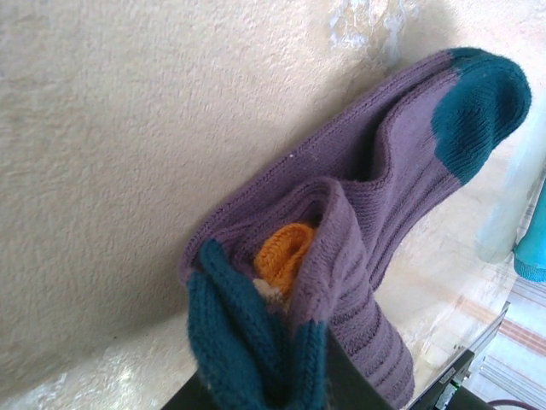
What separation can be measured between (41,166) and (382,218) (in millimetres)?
96

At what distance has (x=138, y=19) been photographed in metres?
0.064

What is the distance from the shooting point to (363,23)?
0.105 m

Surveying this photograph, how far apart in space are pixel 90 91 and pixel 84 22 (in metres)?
0.012

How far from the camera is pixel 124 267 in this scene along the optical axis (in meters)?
0.081

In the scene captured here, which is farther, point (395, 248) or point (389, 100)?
point (395, 248)

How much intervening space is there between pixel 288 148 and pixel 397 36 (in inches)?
2.39

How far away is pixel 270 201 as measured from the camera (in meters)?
0.099

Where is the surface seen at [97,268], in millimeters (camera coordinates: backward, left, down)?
(-76, 40, 15)

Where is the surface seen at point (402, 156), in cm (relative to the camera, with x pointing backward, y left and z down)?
(-12.1, -4.8, -1.7)

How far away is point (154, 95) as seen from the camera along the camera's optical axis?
0.071 m

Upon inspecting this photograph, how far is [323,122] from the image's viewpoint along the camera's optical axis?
10.9cm

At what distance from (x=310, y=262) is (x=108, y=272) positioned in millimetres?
48

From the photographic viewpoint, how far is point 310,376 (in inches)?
2.41

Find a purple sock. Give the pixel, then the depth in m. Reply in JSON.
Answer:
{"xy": [376, 188], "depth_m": 0.102}

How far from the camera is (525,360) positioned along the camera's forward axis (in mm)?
615

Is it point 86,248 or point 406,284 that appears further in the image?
point 406,284
